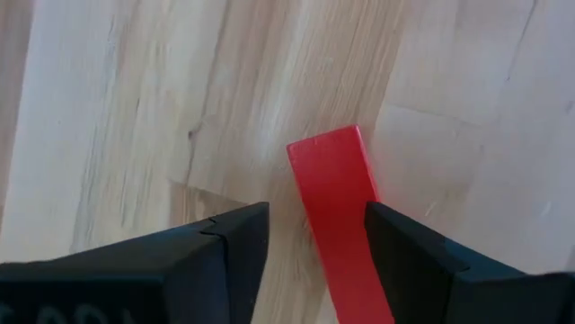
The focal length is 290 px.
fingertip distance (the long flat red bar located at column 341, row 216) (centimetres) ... 1.0
